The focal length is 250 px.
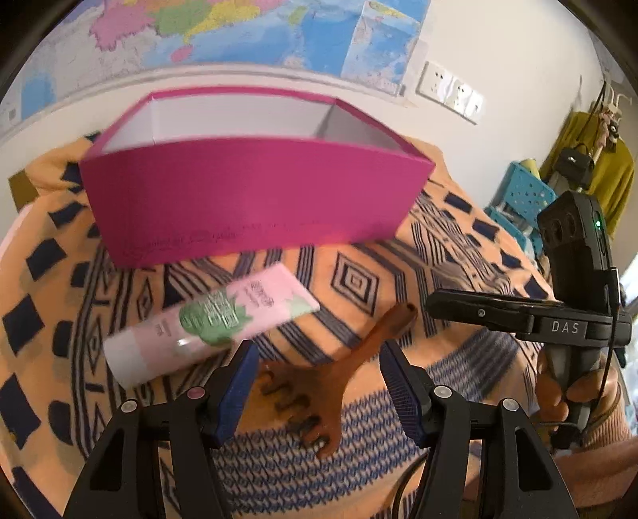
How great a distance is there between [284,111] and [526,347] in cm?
46.7

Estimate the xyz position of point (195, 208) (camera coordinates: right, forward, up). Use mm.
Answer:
(-87, 150, 51)

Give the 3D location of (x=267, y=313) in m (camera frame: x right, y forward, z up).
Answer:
(-0.034, 0.155, -0.021)

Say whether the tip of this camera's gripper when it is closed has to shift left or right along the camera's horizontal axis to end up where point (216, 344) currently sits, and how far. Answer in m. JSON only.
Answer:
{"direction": "left", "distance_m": 0.060}

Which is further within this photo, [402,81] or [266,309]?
[402,81]

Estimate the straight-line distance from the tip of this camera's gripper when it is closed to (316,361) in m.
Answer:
0.03

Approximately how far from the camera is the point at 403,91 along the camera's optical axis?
370mm

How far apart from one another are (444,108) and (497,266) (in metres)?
0.40

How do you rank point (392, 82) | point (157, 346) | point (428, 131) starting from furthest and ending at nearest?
point (428, 131) → point (392, 82) → point (157, 346)

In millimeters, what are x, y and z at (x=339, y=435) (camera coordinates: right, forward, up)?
(12, 127, -93)

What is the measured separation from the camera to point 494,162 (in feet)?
1.98

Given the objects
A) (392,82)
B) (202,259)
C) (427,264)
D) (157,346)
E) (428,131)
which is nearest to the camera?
(157,346)

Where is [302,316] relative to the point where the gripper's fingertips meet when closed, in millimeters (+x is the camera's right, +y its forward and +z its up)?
(-13, 49, 9)

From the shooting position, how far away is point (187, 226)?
0.522 ft

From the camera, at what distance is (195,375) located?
0.424ft

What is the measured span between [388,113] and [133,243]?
498mm

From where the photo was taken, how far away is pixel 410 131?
1.490ft

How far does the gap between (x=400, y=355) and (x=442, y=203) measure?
400 mm

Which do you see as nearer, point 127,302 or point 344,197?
point 127,302

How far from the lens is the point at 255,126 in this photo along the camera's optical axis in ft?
1.03

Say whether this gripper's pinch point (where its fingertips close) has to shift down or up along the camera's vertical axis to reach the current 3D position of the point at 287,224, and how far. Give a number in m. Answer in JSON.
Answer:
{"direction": "up", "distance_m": 0.081}

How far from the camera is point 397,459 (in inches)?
4.78

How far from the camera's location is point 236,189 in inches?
6.00

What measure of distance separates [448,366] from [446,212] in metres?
0.30

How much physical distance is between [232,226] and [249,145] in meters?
0.07

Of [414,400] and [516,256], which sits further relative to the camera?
[516,256]

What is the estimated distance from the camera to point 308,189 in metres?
0.18
